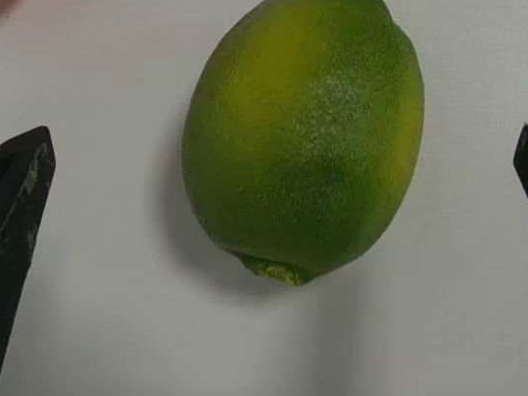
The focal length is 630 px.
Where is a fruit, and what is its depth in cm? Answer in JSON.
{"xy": [301, 136], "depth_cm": 15.4}
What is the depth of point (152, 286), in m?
0.221
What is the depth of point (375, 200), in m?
0.161
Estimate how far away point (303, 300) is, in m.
0.211
